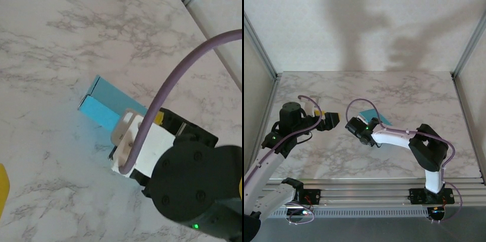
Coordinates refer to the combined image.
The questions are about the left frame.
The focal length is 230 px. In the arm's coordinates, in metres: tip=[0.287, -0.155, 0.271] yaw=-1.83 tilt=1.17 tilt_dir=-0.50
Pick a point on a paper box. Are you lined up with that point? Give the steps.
Paper box: pixel (111, 107)
Where the gripper would land if lowered straight down: (22, 231)
Gap right in the picture ≈ 0.099 m
Gap up in the picture ≈ 0.197 m
Picture right, in the arm's axes = (cos(yaw), sin(yaw)) = (cos(-1.83), sin(-1.83)) = (-0.256, -0.967)
Picture up, in the arm's axes = (-sin(yaw), cos(yaw)) = (0.967, -0.256)
Move = gap right × picture right + gap up × picture up = 0.099 × (-0.256, -0.967) + 0.197 × (0.967, -0.256) = (0.165, -0.146) m
Goal = tip + move = (0.287, -0.155) + (0.165, -0.146) = (0.452, -0.301) m
Length of the move = √(0.165² + (-0.146)²) = 0.220 m
Lined up (within 0.02 m)? 0.220 ≥ 0.02, so no
